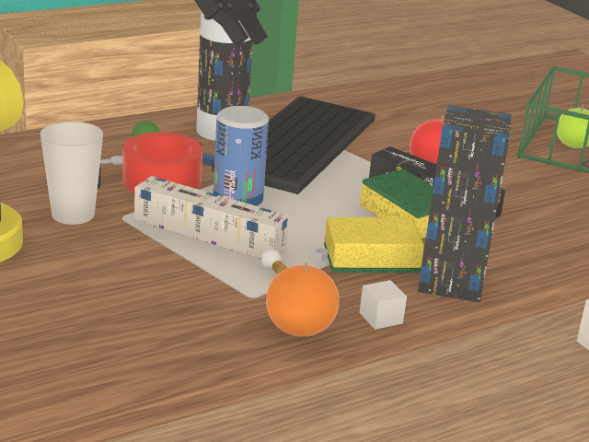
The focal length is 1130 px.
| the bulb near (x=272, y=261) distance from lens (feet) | 4 |
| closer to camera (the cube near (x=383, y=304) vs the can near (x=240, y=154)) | cube |
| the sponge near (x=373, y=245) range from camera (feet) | 4 |
